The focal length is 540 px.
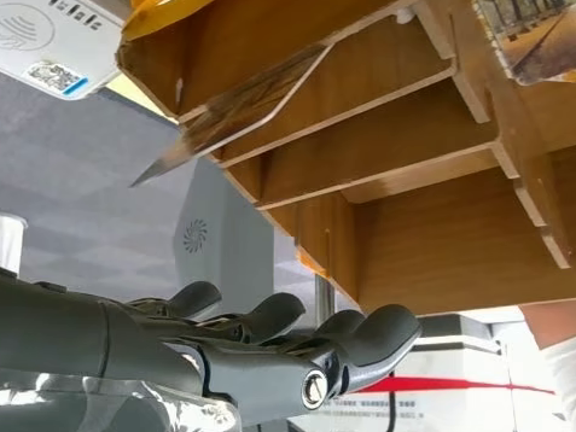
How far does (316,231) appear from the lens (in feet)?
0.863

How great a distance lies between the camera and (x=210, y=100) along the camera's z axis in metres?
0.186

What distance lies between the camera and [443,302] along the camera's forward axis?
24.7 centimetres

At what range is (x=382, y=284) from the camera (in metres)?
0.272

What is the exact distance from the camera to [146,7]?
17.7cm
